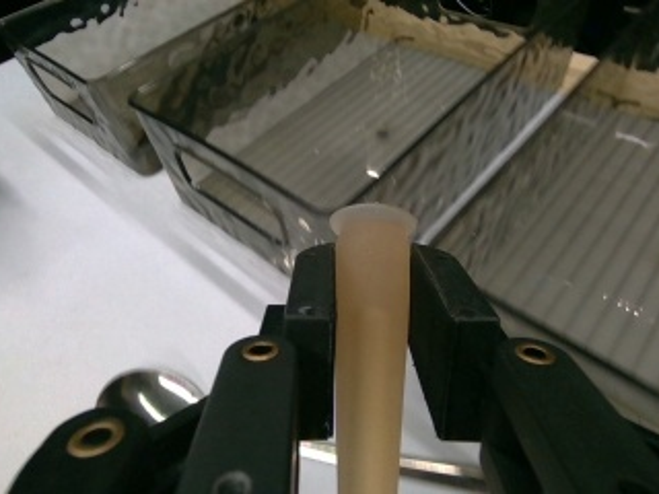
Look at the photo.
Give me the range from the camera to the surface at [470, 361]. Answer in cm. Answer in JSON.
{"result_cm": 7.1}
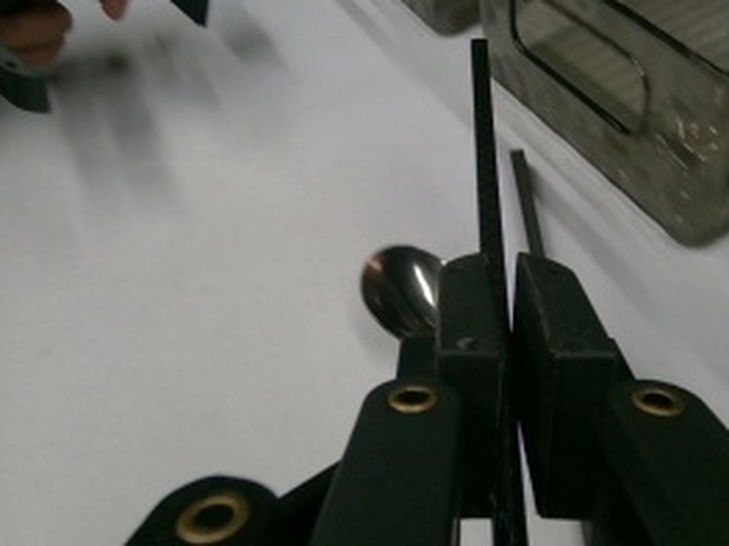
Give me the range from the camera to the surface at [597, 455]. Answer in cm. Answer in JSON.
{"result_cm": 7.2}
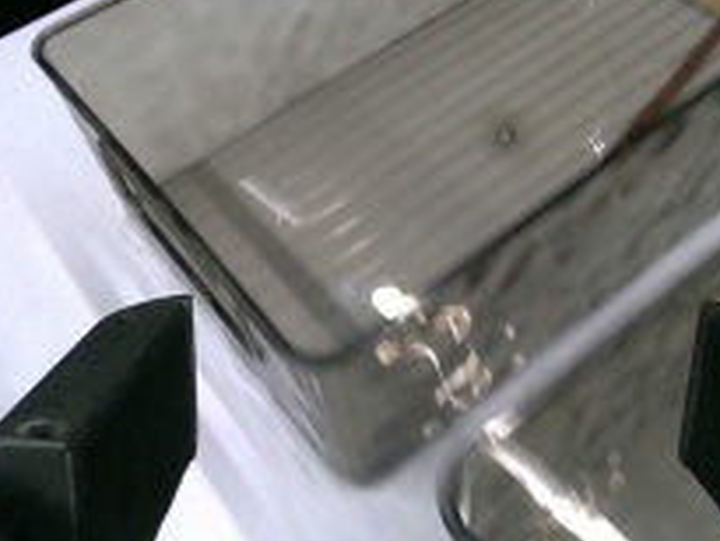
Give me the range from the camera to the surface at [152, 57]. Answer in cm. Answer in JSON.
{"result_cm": 26.4}
